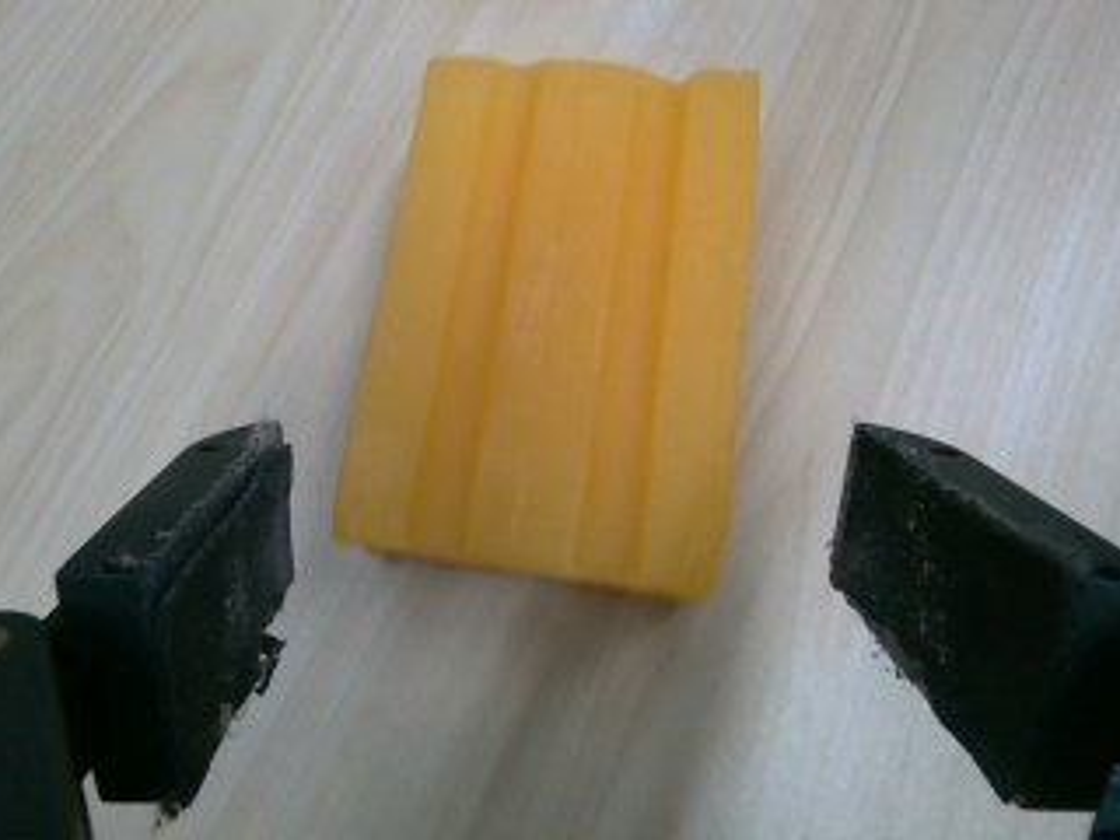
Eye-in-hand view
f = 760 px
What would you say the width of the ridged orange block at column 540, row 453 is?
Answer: 2.7 inches
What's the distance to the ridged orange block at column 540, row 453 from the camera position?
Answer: 5.4 inches
